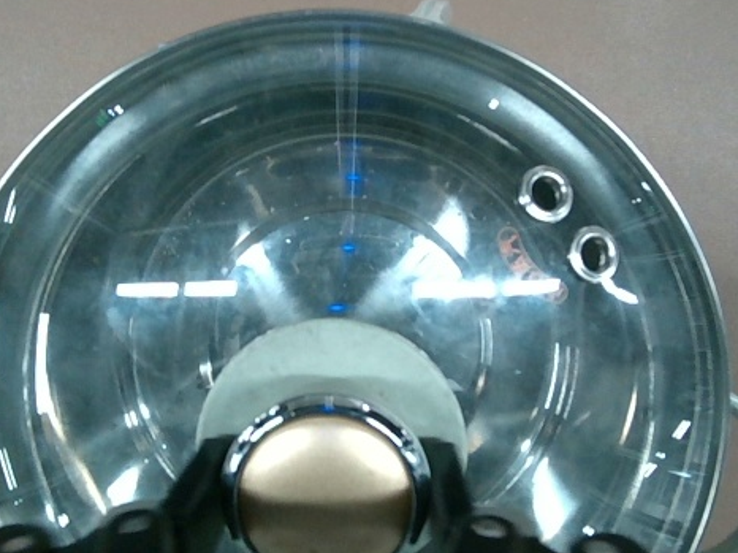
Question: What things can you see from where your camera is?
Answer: I can see a clear round lid, a gold-coloured knob with a shiny ring, two small metal rings, black parts along the bottom edge and a brownish surface.

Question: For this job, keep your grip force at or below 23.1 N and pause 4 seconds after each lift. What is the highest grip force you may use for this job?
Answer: The highest grip force I may use is 23.1 N.

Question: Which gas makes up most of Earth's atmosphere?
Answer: Nitrogen

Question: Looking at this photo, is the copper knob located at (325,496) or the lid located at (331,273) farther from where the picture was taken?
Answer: lid

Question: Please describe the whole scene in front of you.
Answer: I am looking down at a large, clear, round lid that fills most of the view, with bright reflections across it. A gold-coloured knob with a shiny ring is at the bottom, with black parts on either side, and two small metal rings are set in the glass on the right. A plain brownish surface shows around the edges.

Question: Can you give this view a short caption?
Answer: A round glass lid with a gold-topped knob, seen from above on a brownish surface.

